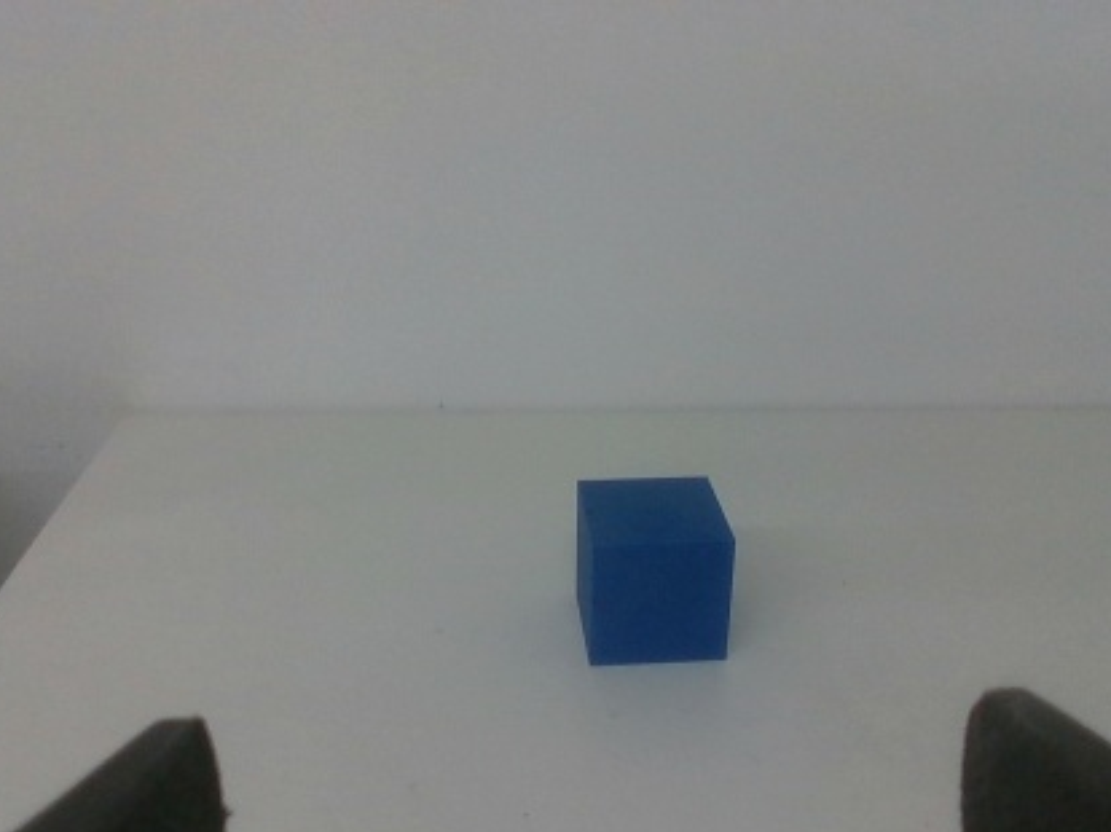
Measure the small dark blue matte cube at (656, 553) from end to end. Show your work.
True size ≈ 6.7 cm
Endpoints: (656, 479), (656, 661)
Size in the image = 661 - 479 = 182 px
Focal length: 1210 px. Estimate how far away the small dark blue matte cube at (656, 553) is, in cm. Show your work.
Distance from the camera = focal length * true size / size in the image = 1210 * 6.7 / 182 = 44.5 cm
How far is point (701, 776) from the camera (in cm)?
38.4
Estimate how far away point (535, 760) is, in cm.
39.1
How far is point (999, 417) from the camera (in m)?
0.64
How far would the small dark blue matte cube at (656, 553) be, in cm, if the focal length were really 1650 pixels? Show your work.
Distance from the camera = focal length * true size / size in the image = 1650 * 6.7 / 182 = 60.7 cm
